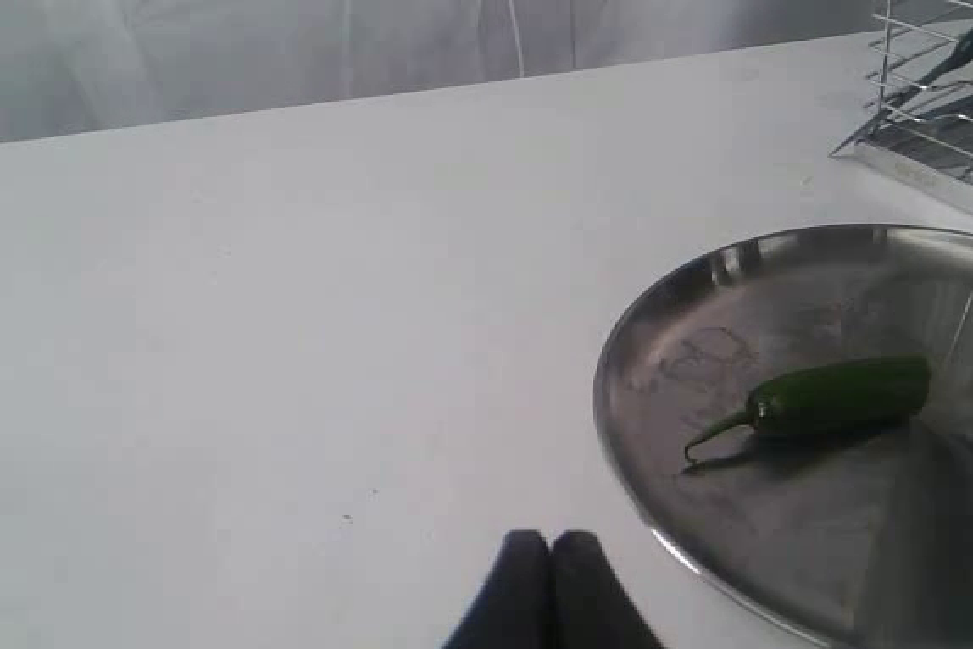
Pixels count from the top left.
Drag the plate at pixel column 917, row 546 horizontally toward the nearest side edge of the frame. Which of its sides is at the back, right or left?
left
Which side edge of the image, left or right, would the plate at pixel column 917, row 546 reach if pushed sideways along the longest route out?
left
